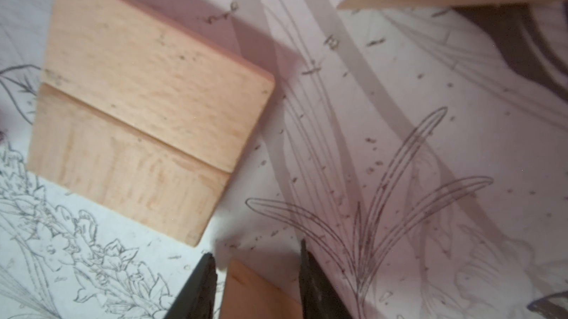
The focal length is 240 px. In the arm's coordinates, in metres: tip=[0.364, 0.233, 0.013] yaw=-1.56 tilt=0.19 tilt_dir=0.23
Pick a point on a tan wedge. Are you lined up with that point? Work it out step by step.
Tan wedge: pixel (257, 306)
Where the gripper would land: (259, 260)
Gap right in the image ~ 0.000 m
Gap up in the image ~ -0.008 m
Image right, in the arm's axes = (cos(yaw), sin(yaw)) = (cos(-1.56), sin(-1.56)) = (0.011, -1.000)
Image up, in the arm's axes = (-sin(yaw), cos(yaw)) = (1.000, 0.011)
Move = gap right * image right + gap up * image up = 0.000 * (0.011, -1.000) + (-0.008) * (1.000, 0.011) = (-0.008, 0.000) m
Goal = tip + move = (0.364, 0.233) + (-0.008, 0.000) = (0.356, 0.233) m
Length of the move = sqrt((-0.008)**2 + 0.000**2) = 0.008 m
Lined up (within 0.02 m)? 0.008 < 0.02, so yes
